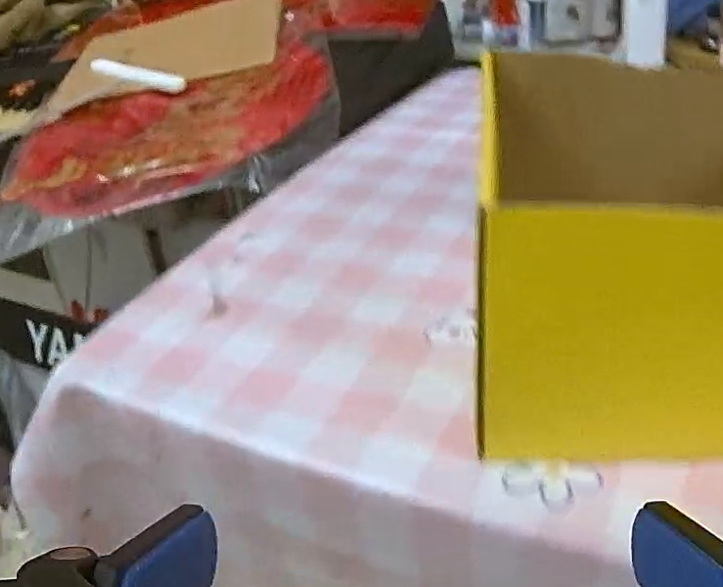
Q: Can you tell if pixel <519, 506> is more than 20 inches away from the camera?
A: No
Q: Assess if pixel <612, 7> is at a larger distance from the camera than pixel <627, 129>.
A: Yes
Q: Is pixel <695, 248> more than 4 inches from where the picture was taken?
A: Yes
